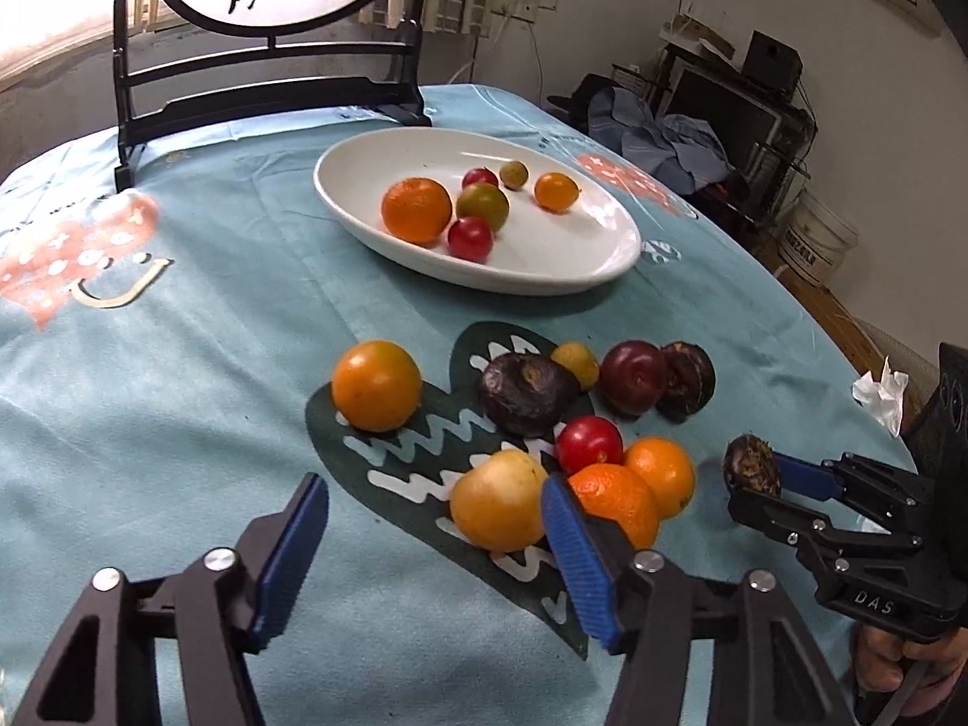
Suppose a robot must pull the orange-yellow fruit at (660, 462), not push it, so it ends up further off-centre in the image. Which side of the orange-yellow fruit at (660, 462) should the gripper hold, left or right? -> Right.
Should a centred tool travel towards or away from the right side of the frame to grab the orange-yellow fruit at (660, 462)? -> Towards.
